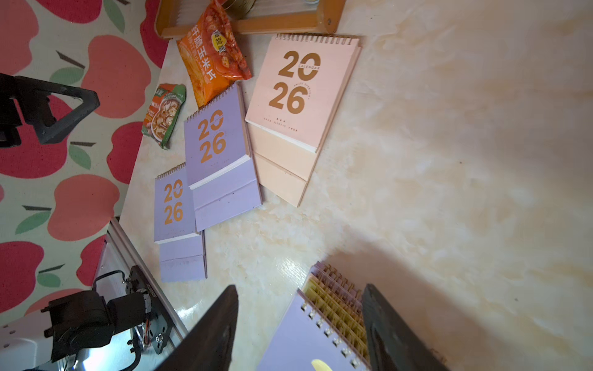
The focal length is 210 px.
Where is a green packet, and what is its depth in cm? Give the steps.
Position in the image: (167, 99)
Opposite edges: (154, 138), (173, 84)
Span in pixels = √((173 - 154)² + (138 - 84)²) = 57 px
Actual span ≈ 13.6 cm
Depth = focal length × actual span / span in pixels = 210 × 13.6 / 57 = 50.1 cm
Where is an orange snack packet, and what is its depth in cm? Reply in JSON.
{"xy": [213, 58], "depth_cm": 35.7}
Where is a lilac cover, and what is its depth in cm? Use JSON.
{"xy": [227, 102], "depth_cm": 37.6}
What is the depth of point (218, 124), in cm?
37.9
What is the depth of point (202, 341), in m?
0.067
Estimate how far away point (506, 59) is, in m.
0.190
